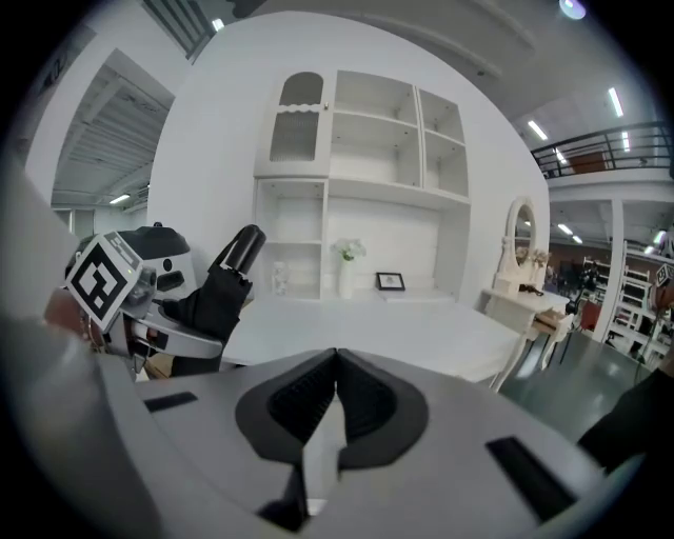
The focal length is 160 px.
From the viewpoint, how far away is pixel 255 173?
0.510 metres

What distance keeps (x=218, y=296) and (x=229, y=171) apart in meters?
0.913

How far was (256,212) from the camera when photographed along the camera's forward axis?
21.81 inches

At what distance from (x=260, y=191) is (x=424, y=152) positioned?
28.17 inches

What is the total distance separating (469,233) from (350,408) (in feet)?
2.870

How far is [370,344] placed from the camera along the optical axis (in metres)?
0.375

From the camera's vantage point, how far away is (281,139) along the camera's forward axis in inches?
19.73

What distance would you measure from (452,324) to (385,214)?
0.630 m

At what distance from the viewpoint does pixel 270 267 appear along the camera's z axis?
69.8 centimetres

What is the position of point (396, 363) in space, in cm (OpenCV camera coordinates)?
(3.4, 5.6, 8.4)

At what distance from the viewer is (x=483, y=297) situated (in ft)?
3.273

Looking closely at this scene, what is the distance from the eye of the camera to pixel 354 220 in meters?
0.821

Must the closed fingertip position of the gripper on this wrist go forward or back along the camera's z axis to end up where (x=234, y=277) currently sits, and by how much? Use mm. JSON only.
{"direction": "forward", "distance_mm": 74}

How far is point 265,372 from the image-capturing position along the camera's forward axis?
69 mm

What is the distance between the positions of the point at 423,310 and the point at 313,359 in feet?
2.094

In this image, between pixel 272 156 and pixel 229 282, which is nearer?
pixel 229 282

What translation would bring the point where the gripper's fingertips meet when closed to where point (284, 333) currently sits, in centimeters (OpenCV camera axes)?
(-14.0, 11.6, 29.1)

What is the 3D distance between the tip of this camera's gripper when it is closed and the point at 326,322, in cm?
38.2

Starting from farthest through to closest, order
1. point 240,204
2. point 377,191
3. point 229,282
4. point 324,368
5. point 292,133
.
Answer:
point 240,204, point 377,191, point 292,133, point 229,282, point 324,368

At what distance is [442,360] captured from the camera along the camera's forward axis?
0.311m

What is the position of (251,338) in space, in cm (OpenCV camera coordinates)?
(-22.4, 17.3, 35.3)

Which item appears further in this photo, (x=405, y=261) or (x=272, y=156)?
(x=405, y=261)

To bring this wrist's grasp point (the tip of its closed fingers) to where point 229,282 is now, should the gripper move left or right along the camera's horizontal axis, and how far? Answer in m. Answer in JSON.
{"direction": "left", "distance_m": 0.130}

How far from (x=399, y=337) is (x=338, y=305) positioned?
26.8 centimetres

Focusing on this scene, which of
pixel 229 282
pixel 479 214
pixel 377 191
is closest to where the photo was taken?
pixel 229 282

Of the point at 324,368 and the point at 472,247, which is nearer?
the point at 324,368

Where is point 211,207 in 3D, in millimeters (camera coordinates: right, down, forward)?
(-731, -357, 722)
